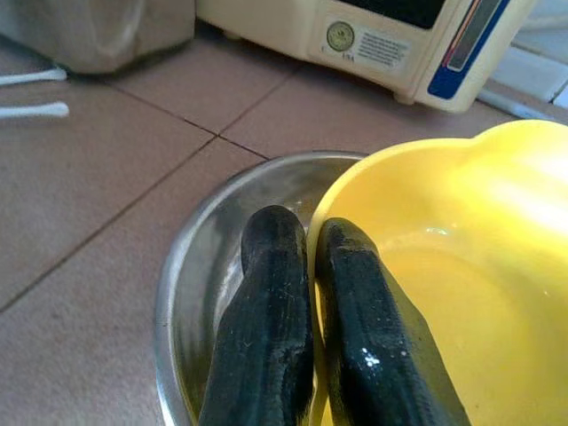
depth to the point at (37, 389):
11.4 centimetres.
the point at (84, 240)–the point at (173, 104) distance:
11.5 centimetres.
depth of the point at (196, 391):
11.4 centimetres.
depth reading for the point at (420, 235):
15.1 centimetres.
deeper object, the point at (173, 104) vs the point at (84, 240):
The point at (173, 104).
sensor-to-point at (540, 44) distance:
33.0 centimetres.
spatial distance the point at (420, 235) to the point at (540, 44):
30.5 centimetres.
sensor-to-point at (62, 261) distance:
14.7 centimetres.
